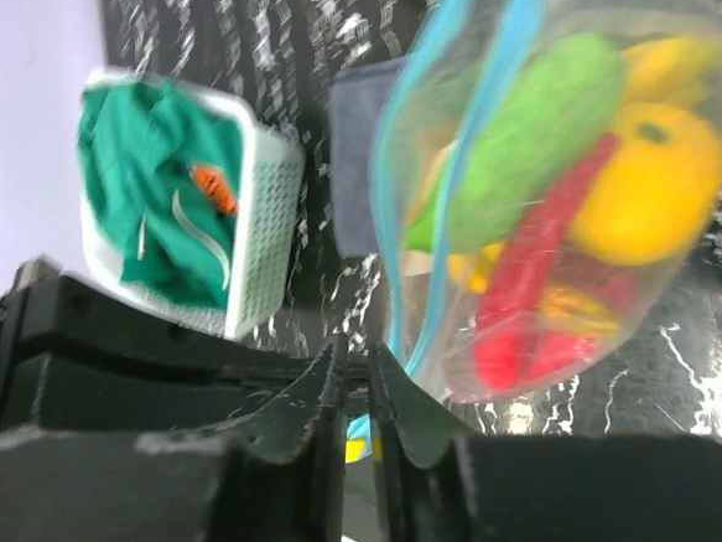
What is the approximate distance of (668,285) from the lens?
322mm

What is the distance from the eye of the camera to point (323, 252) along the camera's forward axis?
0.526 metres

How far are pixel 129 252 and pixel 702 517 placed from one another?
57.3cm

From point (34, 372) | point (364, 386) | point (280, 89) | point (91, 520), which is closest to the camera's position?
point (91, 520)

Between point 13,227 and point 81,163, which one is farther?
point 13,227

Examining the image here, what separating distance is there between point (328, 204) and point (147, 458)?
48.3 cm

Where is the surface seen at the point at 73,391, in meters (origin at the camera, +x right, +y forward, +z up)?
(-0.077, 0.127, -0.032)

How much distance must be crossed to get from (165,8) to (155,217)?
0.354 m

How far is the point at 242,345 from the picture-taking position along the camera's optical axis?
17.3 centimetres

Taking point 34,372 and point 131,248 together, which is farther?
point 131,248

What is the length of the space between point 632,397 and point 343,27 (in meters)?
0.409

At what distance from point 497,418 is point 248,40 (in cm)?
48.8

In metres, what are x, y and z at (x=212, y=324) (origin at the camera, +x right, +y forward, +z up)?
(-0.172, 0.559, -0.062)

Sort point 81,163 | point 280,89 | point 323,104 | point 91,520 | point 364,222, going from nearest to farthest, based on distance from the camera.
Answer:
point 91,520 < point 364,222 < point 323,104 < point 280,89 < point 81,163

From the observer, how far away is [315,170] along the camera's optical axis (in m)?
0.520

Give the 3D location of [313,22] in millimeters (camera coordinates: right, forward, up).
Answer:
(-48, 496, 251)

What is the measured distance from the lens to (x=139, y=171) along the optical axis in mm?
475

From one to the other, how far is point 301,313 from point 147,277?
6.88 inches

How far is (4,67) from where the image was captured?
2.414ft

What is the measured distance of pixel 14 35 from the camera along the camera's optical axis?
74.4 centimetres

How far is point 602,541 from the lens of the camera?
0.097 feet

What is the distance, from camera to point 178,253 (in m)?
0.526

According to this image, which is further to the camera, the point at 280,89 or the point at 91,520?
the point at 280,89
